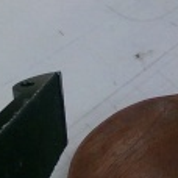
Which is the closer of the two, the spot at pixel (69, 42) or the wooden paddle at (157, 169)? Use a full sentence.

Looking at the spot at pixel (69, 42) and the wooden paddle at (157, 169), what sits nearer the lens is the wooden paddle at (157, 169).

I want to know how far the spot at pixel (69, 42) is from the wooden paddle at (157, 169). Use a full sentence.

As the crow flies, the spot at pixel (69, 42) to the wooden paddle at (157, 169) is 11.0 cm.

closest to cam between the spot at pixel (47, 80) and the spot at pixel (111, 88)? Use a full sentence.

Of the spot at pixel (47, 80) and the spot at pixel (111, 88), the one in front from the camera's view is the spot at pixel (47, 80).

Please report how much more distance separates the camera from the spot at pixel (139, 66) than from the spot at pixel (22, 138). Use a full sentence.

The extra depth of the spot at pixel (139, 66) over the spot at pixel (22, 138) is 14.2 cm.

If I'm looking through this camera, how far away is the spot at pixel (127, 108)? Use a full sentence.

From where the picture was taken, the spot at pixel (127, 108) is about 19.1 cm away.

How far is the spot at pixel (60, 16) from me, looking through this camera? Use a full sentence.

The camera sees the spot at pixel (60, 16) at a depth of 25.5 cm.

